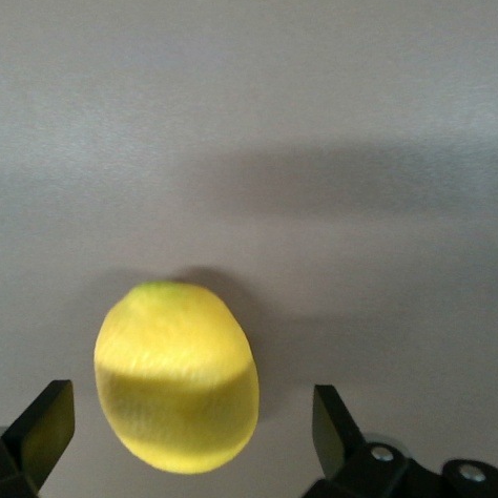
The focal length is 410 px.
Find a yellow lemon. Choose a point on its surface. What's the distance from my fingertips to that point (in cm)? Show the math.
Where the fingertips would meet: pixel (194, 404), depth ≈ 16.4 cm
Yellow lemon: pixel (178, 379), depth ≈ 14.2 cm
Ahead = object depth − fingertip depth = 14.2 − 16.4 = -2.2 cm
Right of the fingertips ≈ -0.4 cm
Down from the fingertips ≈ -1.7 cm
Straight-line distance = √(ahead² + right² + down²) = √((-2.2)² + (-0.4)² + (-1.7)²) = 2.8 cm
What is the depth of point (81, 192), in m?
0.19
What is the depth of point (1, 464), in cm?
9.7
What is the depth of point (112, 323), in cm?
15.4
